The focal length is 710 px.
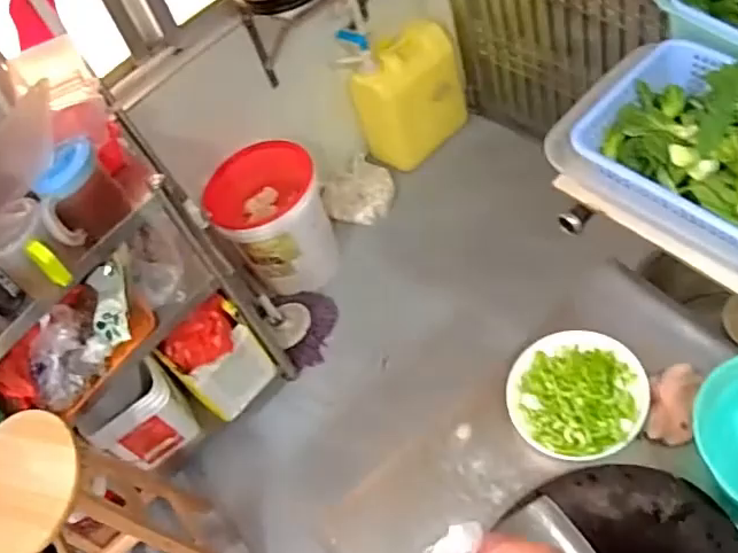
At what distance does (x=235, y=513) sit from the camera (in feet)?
5.703

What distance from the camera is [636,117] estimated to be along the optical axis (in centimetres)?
95.5

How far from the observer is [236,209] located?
1.942 m

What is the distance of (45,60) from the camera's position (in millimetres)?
1333

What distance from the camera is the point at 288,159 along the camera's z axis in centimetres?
186.5

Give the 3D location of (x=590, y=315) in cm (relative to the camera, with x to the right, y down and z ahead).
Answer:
(34.1, 5.7, 105.4)

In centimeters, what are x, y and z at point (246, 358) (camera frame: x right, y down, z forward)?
(-29.4, 19.4, 167.1)

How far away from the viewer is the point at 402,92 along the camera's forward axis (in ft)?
6.540

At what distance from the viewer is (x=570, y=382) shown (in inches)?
34.27

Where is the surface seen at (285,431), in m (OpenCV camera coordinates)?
(-0.218, 0.396, 1.784)

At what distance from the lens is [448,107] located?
216.8 centimetres

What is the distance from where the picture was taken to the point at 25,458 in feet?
3.599
